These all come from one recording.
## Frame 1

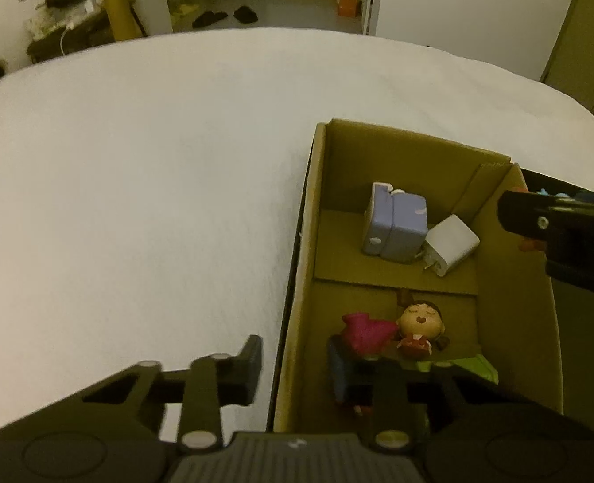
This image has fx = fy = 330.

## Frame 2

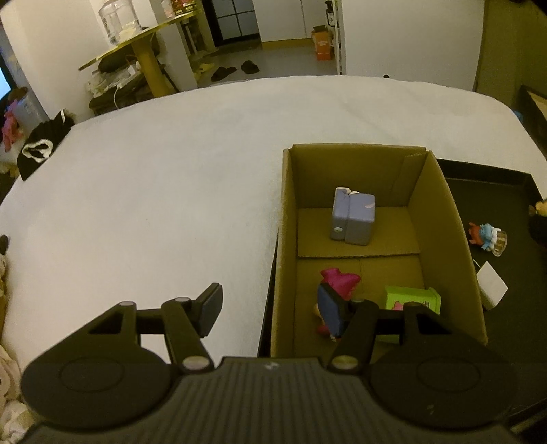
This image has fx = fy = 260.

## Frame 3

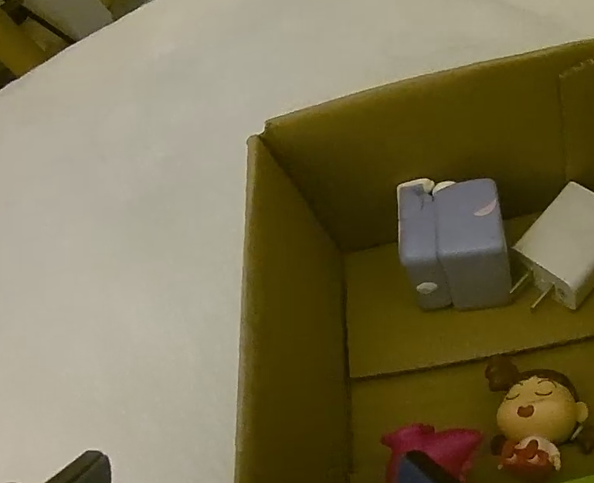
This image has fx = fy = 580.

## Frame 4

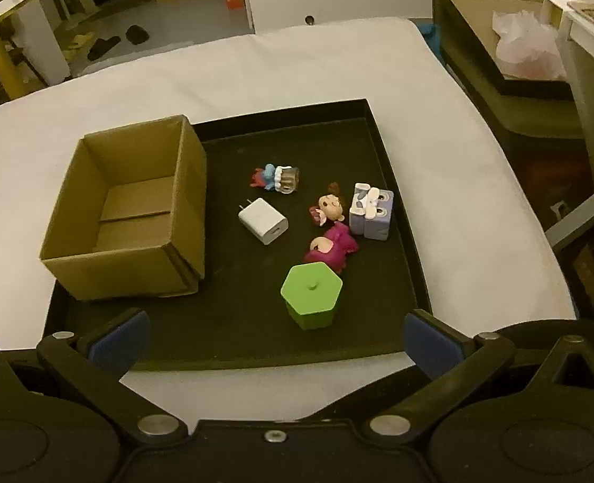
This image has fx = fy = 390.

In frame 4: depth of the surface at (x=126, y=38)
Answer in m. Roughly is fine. ~2.04 metres
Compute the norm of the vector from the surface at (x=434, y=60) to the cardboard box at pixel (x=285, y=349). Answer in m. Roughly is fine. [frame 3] ~0.26 metres
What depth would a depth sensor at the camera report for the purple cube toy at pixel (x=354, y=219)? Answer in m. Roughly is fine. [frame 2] ~0.24 metres
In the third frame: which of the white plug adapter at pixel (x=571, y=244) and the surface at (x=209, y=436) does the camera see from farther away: the surface at (x=209, y=436)
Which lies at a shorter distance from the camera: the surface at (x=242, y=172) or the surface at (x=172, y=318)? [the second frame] the surface at (x=172, y=318)
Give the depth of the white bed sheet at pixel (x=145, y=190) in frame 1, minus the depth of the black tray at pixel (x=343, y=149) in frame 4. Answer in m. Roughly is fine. -0.19 metres
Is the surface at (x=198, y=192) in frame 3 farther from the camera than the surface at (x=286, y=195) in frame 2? yes
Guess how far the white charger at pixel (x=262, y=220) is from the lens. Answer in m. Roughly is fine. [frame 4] ~0.44 metres
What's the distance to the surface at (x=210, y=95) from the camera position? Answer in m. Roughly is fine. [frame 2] ~0.60 metres
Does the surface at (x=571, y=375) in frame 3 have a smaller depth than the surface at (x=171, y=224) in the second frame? yes
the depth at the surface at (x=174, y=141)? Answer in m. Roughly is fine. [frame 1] ~0.36 metres
